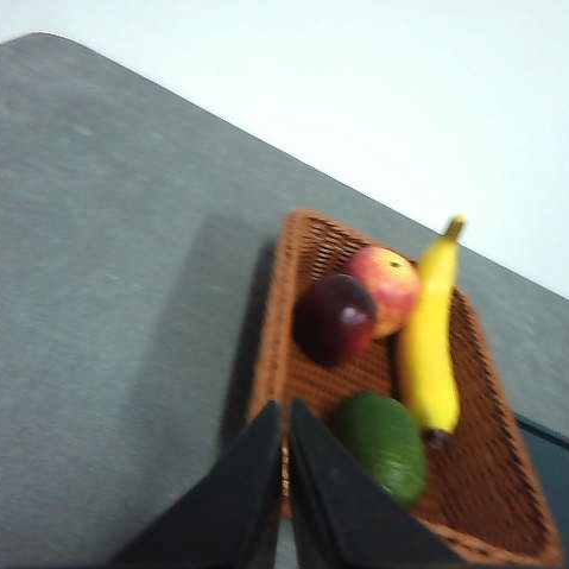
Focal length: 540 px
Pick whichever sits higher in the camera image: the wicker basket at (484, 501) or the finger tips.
the finger tips
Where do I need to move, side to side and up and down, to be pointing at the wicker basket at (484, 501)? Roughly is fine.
right by 127 mm and down by 182 mm
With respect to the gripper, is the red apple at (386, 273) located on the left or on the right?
right
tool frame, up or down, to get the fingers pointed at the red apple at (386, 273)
down
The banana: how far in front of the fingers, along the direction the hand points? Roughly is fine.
271 mm
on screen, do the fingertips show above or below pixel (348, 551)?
above
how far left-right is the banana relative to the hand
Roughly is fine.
right by 107 mm
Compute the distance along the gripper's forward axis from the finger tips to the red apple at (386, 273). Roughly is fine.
299 mm
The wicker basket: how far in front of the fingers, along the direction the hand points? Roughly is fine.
173 mm
